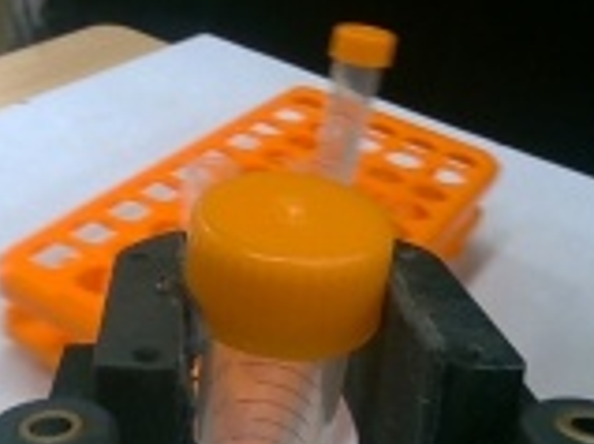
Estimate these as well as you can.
As the crow flies, the tube seen at [267, 386] to the orange rack seen at [147, 199] is 26.5cm.
The camera sees the point at [285, 24] at a depth of 139.0cm.
The orange rack seen at [147, 199] has a depth from the camera of 34.6cm.
